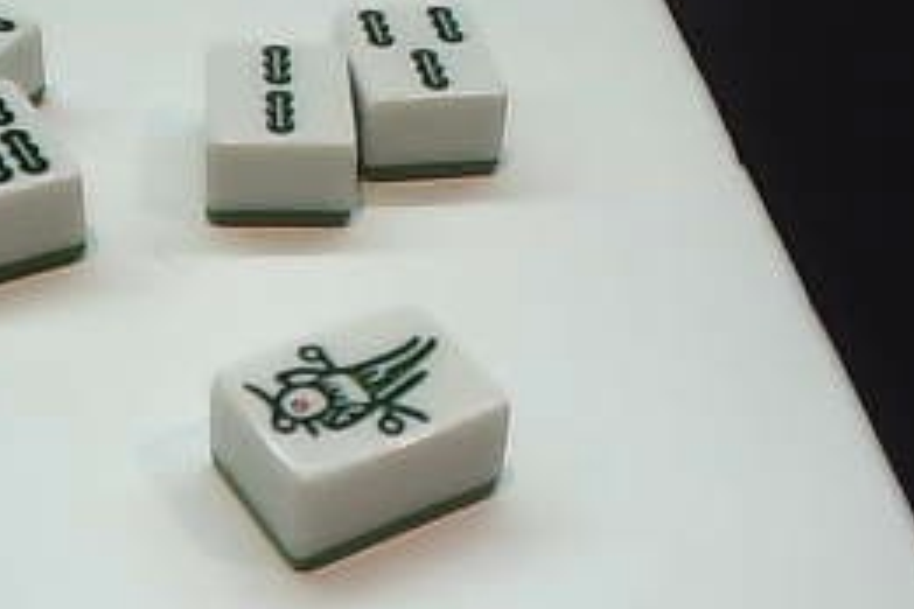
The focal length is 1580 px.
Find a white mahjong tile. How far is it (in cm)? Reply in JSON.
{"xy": [365, 425], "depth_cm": 26.8}
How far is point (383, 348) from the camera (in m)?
0.284
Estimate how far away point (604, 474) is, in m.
0.290
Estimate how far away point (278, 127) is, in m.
0.340
